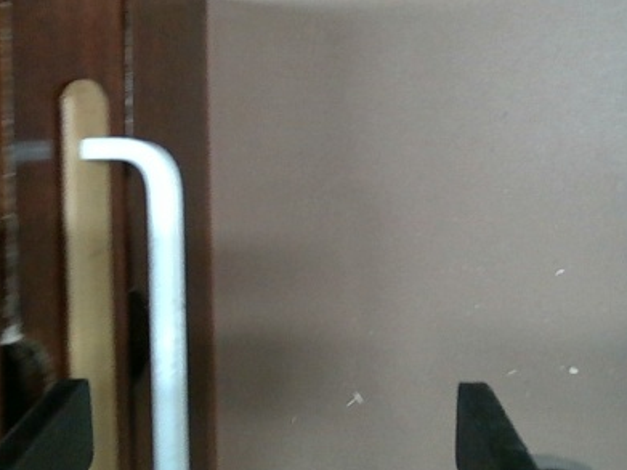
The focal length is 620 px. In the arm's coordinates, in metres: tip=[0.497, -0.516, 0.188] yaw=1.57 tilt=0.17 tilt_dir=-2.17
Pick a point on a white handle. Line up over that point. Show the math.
White handle: pixel (159, 172)
Going straight down, the gripper lands at: (344, 290)
Offset right in the picture ≈ -0.048 m
Offset up in the picture ≈ 0.066 m
Picture right, in the arm's axes = (cos(yaw), sin(yaw)) = (cos(1.57), sin(1.57)) = (0.001, 1.000)
Picture up, in the arm's axes = (-sin(yaw), cos(yaw)) = (-1.000, 0.001)
Move = offset right * picture right + offset up * picture up = -0.048 * (0.001, 1.000) + 0.066 * (-1.000, 0.001) = (-0.066, -0.048) m
Target = tip + move = (0.497, -0.516) + (-0.066, -0.048) = (0.431, -0.564) m
Distance to move = sqrt((-0.066)^2 + (-0.048)^2) = 0.082 m
Lined up before the move (within 0.02 m)? 0.082 >= 0.02, so no
